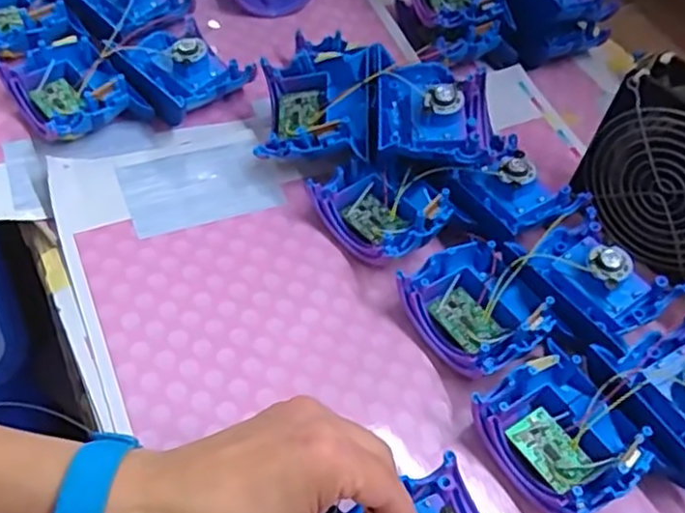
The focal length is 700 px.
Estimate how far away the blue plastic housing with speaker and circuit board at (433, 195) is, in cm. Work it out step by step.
Opposite edges: (318, 214), (590, 202)
True span: about 19.1 cm
Span in pixels = sqrt((590 - 318)^2 + (214 - 202)^2) = 272 px
Distance = focal length * true span / span in pixels = 700 * 19.1 / 272 = 49.2 cm
